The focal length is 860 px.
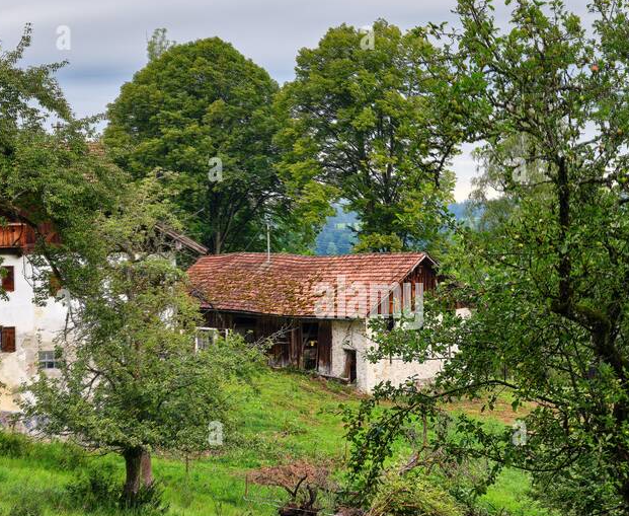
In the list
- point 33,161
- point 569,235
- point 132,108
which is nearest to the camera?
point 569,235

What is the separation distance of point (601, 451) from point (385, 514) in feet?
51.1

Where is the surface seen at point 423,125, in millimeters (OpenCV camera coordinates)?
(1187, -1416, 9392)

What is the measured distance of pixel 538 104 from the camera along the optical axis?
28.7ft

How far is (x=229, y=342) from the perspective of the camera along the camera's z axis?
23425 millimetres

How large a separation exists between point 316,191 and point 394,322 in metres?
37.7

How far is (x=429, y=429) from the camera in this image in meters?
10.9

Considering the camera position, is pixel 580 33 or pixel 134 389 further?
pixel 134 389

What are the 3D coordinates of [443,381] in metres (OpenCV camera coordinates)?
(1.54, 1.47, 10.10)

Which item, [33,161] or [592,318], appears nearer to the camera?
[592,318]

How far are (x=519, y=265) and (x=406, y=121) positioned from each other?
2.10m

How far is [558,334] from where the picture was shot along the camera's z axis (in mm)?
8814

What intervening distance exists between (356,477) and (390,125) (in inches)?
1611

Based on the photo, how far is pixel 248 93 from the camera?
193ft

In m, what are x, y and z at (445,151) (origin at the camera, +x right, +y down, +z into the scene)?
(1.42, -1.14, 9.42)

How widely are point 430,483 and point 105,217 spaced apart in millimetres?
11588

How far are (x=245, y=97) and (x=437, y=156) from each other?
50.8 m

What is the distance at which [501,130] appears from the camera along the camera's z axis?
8686mm

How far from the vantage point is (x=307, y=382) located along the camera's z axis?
138ft

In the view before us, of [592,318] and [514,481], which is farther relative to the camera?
[514,481]

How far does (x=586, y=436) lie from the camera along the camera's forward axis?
9095mm

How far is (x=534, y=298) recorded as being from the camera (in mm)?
8493

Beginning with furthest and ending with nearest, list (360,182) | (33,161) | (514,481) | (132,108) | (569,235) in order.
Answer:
(132,108), (360,182), (514,481), (33,161), (569,235)
